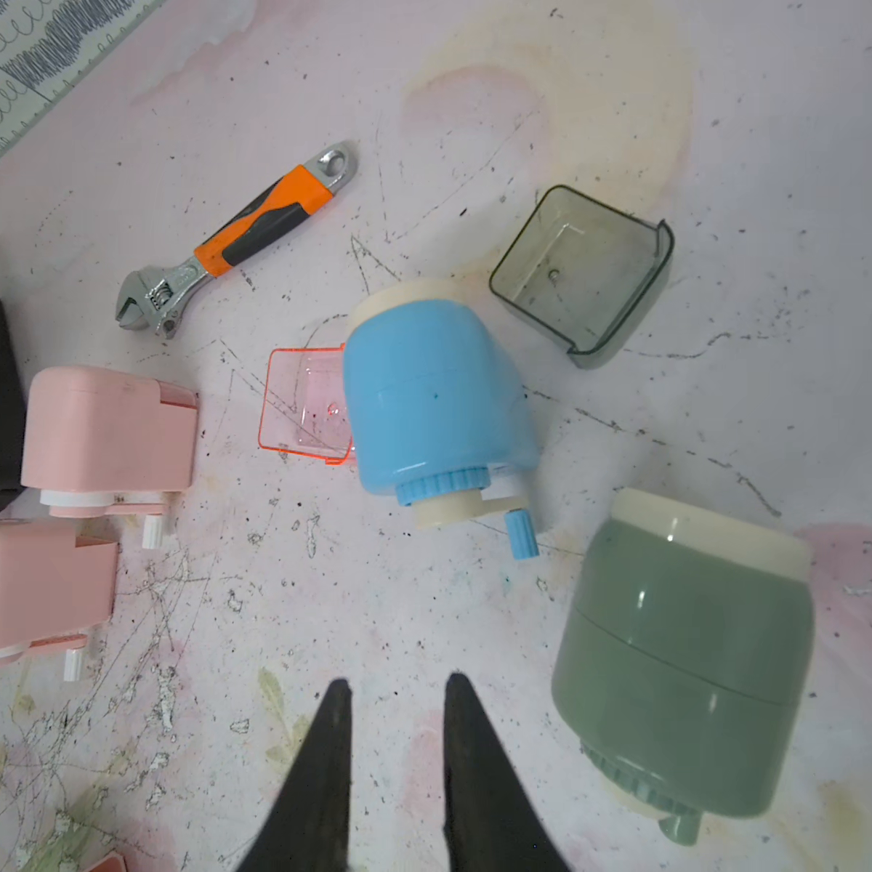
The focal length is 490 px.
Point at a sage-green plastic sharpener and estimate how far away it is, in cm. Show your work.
Pixel: (690, 622)
Endpoints: (642, 809), (724, 516)
Size in the image = √((724 - 642)² + (809 - 516)²) = 304 px
Real size ≈ 7.6 cm
Distance from the camera = focal length · real size / size in the image = 490 · 7.6 / 304 = 12.2 cm
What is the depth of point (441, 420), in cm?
15.8
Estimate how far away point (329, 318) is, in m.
0.284
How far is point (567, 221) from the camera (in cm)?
22.9
